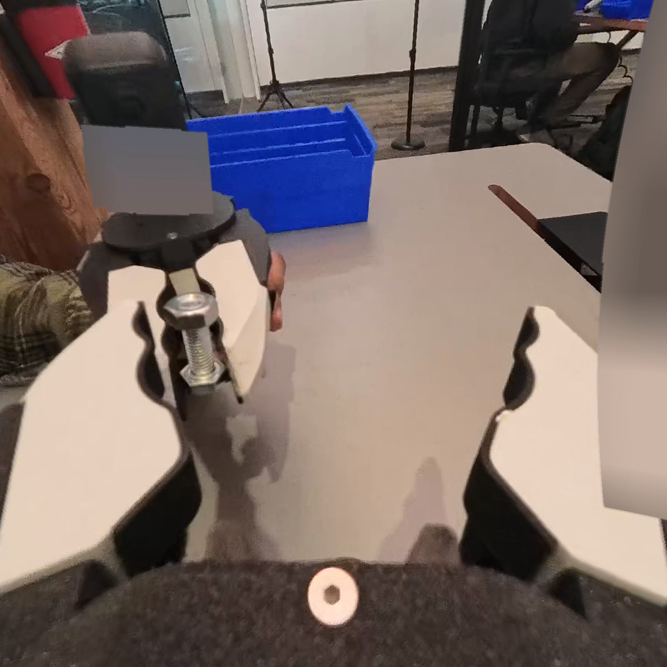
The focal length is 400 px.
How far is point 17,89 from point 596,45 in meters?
2.510

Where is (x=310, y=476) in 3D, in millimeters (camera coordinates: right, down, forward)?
(-16, 100, 283)

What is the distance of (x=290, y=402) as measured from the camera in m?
0.331

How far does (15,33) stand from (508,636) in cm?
84.4

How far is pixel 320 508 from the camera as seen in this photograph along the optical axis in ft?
0.875

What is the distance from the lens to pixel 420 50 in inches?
175.64

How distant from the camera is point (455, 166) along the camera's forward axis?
668mm

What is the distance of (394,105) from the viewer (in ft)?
12.328

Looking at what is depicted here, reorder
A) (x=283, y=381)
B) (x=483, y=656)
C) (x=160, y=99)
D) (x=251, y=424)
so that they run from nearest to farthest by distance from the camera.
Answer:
(x=483, y=656), (x=160, y=99), (x=251, y=424), (x=283, y=381)

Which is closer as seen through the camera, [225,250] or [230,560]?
[230,560]

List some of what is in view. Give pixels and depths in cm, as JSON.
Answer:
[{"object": "pale grey worktop", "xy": [401, 282], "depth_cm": 44.1}, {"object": "blue plastic bin", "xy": [287, 169], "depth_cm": 46.9}]

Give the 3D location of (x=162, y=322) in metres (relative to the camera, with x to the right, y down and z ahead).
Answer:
(-0.075, -0.005, 0.174)

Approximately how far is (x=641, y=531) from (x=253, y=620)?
0.058m

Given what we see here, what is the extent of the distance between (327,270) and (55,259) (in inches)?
23.98

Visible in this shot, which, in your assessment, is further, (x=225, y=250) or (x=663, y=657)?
(x=225, y=250)

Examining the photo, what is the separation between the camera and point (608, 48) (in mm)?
1973

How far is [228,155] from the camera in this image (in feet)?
2.084

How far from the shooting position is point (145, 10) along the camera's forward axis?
3.112 m
